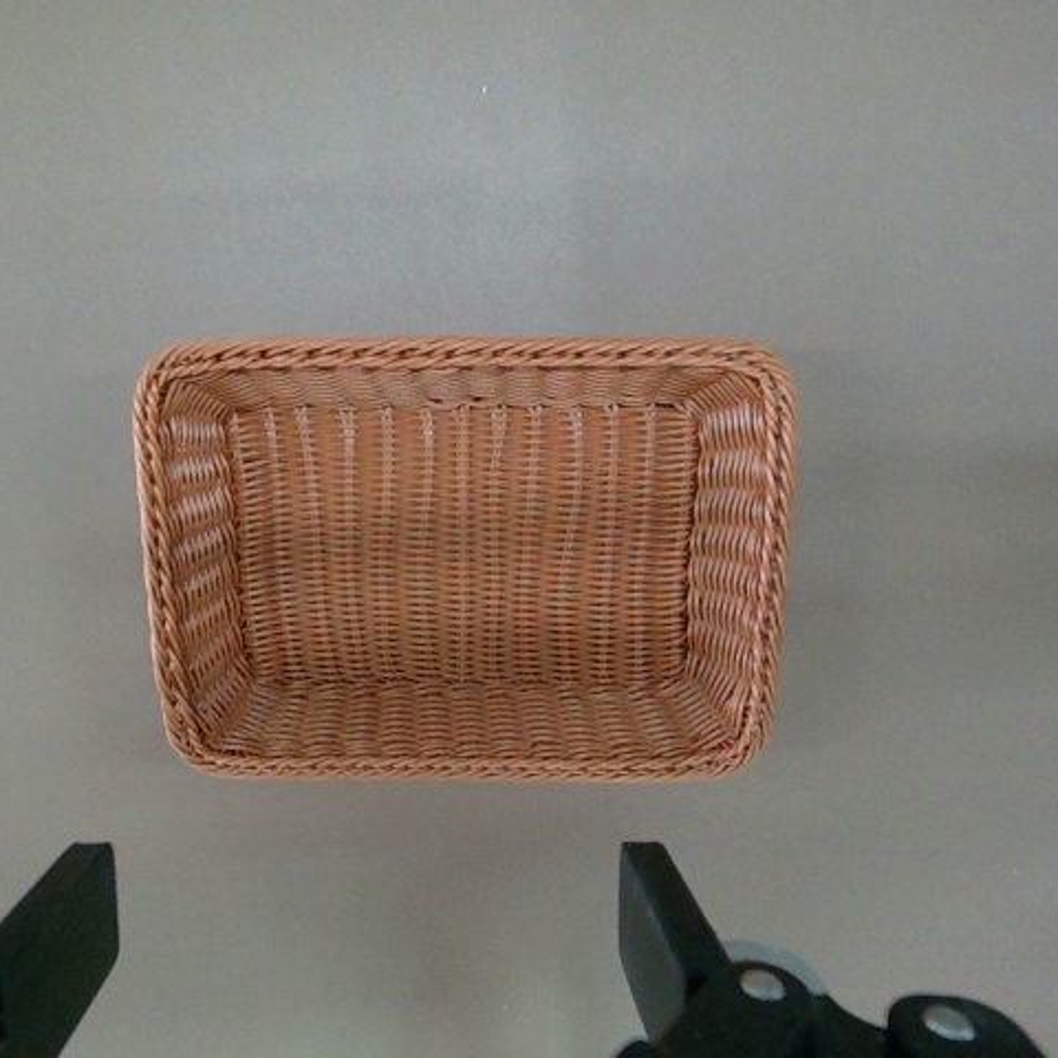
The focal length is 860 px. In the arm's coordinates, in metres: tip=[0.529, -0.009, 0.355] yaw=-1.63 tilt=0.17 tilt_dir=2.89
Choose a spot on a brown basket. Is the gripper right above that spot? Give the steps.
Brown basket: pixel (188, 532)
Where the gripper would land: (425, 494)
Error right in the image ~ -0.130 m
Error up in the image ~ -0.013 m
Image right, in the arm's axes = (cos(yaw), sin(yaw)) = (cos(-1.63), sin(-1.63)) = (-0.059, -0.998)
Image up, in the arm's axes = (-sin(yaw), cos(yaw)) = (0.998, -0.059)
Move = error right * image right + error up * image up = -0.130 * (-0.059, -0.998) + (-0.013) * (0.998, -0.059) = (-0.005, 0.131) m
New position = tip + move = (0.529, -0.009) + (-0.005, 0.131) = (0.524, 0.122) m
Distance to move = sqrt((-0.005)**2 + 0.131**2) = 0.131 m
Lined up (within 0.02 m)? 0.131 >= 0.02, so no
